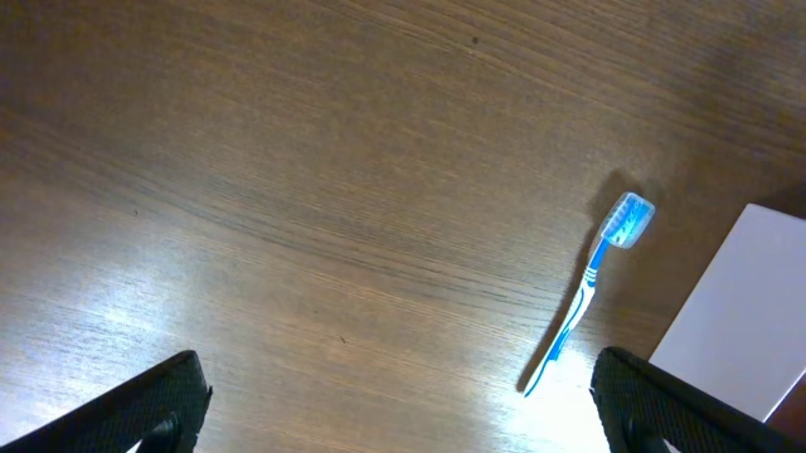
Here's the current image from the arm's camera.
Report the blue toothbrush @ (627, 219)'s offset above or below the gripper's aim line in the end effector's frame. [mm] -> Down by 45mm.
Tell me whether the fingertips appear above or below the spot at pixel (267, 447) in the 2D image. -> Above.
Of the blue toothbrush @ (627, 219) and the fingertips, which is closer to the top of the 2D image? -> The blue toothbrush @ (627, 219).
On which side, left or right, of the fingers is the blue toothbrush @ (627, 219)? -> Right.
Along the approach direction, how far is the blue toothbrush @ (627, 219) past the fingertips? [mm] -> 181mm.
